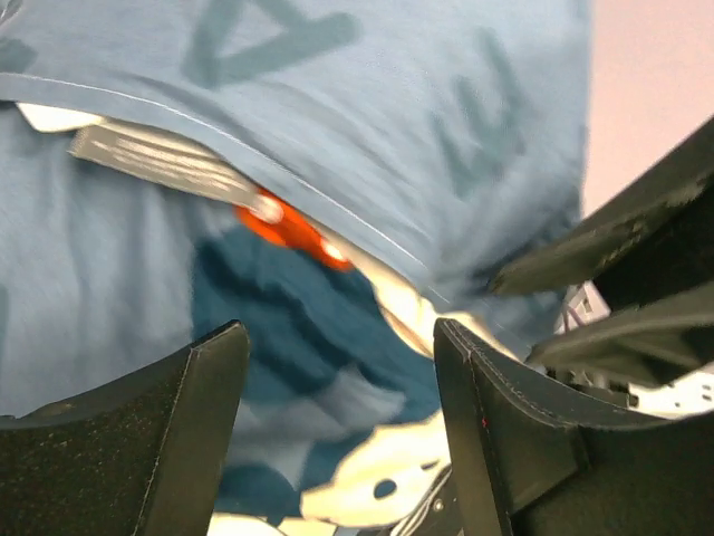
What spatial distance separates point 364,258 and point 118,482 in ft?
0.387

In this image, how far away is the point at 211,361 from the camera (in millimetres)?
109

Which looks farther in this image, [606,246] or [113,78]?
[606,246]

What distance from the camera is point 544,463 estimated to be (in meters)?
0.061

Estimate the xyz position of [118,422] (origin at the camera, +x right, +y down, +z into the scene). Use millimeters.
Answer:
(-38, 23, 68)

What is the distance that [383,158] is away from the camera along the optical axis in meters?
0.169

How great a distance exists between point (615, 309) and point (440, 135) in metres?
0.133

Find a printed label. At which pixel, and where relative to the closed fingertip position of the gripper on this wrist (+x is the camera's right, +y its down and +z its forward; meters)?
(157,161), offset (-0.059, -0.055, -0.008)

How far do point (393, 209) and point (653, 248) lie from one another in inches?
5.39

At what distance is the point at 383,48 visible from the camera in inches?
6.94

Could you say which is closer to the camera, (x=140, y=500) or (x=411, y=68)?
(x=140, y=500)

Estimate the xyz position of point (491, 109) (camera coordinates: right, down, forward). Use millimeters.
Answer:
(61, -76, 203)

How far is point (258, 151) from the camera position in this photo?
0.149 m

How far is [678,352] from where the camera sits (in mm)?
189

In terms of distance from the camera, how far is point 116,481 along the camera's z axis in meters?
0.067

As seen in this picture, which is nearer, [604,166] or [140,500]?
[140,500]

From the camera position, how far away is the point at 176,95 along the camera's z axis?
14.1 cm

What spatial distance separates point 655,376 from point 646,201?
0.268 feet
